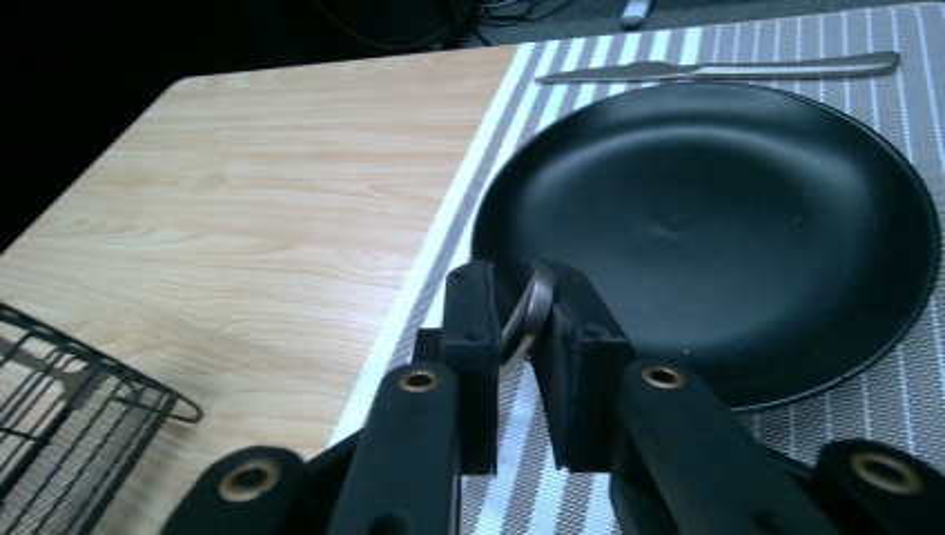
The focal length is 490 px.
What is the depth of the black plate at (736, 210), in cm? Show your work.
Physical span ~ 20.4 cm
Edge pixels: (556, 124), (905, 330)
Span in the image = sqrt((905 - 556)**2 + (330 - 124)**2) = 405 px
Depth = focal length * physical span / span in the image = 490 * 20.4 / 405 = 24.7 cm
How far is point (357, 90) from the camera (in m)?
0.475
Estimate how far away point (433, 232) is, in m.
0.330
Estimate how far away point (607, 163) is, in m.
0.300
